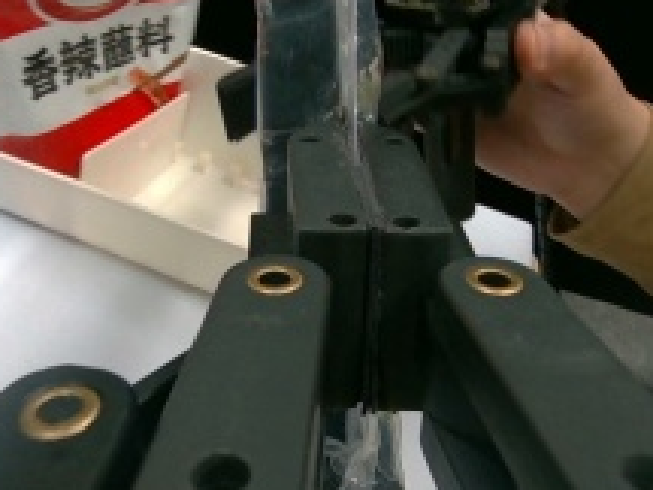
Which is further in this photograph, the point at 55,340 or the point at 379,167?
the point at 55,340

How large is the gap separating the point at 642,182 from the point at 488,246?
0.692 ft

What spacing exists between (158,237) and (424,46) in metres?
0.186

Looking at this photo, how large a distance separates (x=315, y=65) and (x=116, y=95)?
32.4 cm

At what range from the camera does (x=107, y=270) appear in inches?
15.34

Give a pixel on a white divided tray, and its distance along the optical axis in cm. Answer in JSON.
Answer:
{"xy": [119, 204], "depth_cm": 36.4}

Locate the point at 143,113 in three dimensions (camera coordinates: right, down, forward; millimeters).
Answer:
(-125, -90, 441)

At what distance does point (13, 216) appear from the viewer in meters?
0.409

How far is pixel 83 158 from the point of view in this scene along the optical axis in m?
0.389

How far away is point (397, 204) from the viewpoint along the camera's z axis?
9.2cm

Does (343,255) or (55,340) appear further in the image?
(55,340)

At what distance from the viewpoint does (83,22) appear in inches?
14.51

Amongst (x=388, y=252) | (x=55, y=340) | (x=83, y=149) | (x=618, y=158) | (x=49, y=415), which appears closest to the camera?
(x=49, y=415)

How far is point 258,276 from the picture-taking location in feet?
0.260

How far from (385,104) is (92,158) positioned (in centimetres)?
23.6

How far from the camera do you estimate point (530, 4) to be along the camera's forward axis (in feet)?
0.857

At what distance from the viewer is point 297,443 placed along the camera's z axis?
56mm

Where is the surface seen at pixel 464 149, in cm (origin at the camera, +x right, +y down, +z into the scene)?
(5.4, -3.8, 26.0)
